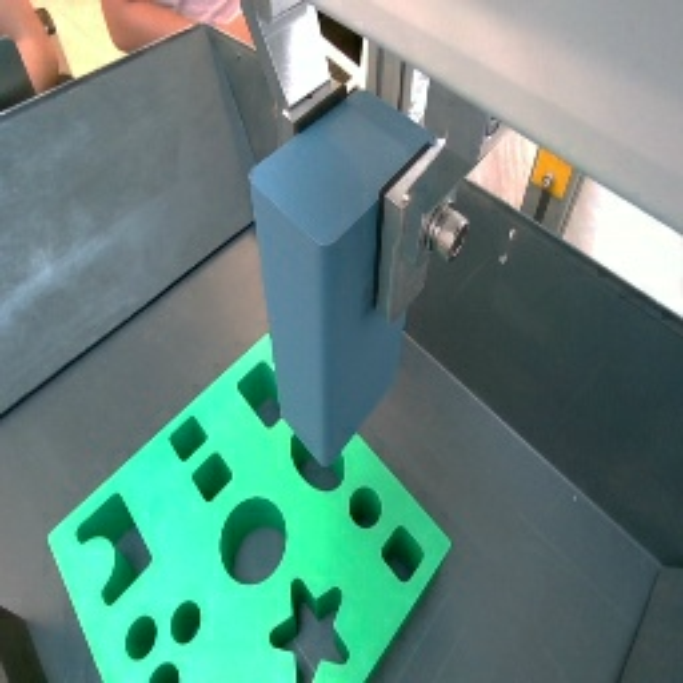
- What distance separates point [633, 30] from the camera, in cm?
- 5.7 cm
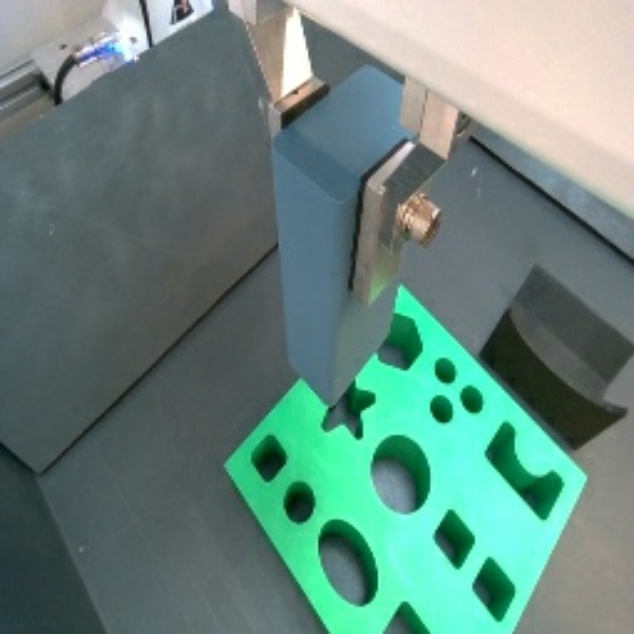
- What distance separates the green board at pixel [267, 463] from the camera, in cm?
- 38.8 cm
